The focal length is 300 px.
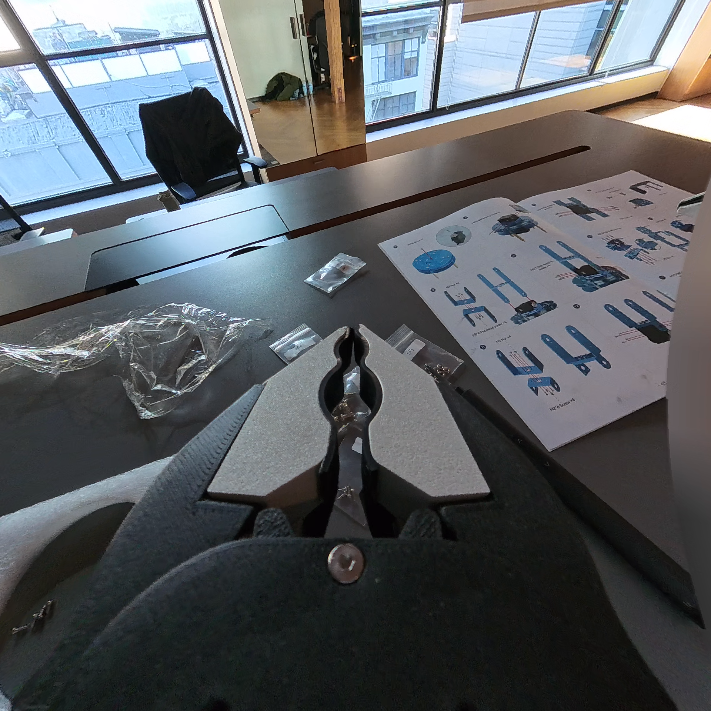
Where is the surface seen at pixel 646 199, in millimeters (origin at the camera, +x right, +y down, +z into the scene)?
(384, -207, 394)

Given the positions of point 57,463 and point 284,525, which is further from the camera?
point 57,463

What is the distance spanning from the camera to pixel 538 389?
23.2 cm

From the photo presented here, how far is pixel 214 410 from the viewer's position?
0.788ft

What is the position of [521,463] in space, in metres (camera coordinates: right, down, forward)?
(0.039, 0.026, 0.071)

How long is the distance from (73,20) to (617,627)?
141.91 inches

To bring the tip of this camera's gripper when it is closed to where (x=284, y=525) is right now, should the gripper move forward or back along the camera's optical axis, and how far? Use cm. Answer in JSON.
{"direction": "back", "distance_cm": 9.4}

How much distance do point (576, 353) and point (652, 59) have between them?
267.24 inches

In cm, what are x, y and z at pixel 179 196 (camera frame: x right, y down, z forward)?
(-117.7, -106.3, 199.8)

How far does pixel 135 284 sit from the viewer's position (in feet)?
1.214

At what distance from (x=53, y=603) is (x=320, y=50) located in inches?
120.73

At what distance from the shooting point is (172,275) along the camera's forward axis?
1.202 ft

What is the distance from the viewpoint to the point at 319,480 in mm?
70

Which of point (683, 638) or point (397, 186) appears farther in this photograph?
point (397, 186)

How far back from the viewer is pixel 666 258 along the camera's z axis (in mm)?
314

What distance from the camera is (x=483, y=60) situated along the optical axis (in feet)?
10.726

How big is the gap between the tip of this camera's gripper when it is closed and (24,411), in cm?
30.2

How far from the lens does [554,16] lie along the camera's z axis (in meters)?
3.254

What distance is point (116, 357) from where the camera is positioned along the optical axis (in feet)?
0.924

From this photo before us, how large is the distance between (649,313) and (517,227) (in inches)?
6.25

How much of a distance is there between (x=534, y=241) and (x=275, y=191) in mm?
393

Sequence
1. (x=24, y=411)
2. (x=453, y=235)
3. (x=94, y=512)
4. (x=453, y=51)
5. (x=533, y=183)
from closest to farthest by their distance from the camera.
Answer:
(x=94, y=512) < (x=24, y=411) < (x=453, y=235) < (x=533, y=183) < (x=453, y=51)

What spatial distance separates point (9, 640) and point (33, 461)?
4.39 inches

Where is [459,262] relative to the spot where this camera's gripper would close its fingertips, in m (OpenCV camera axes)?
(0.116, -0.089, 0.178)

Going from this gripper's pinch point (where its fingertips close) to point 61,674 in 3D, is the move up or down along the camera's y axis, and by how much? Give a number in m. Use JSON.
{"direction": "down", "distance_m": 0.060}

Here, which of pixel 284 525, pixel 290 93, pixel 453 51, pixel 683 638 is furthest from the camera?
pixel 453 51

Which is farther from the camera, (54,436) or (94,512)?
(54,436)
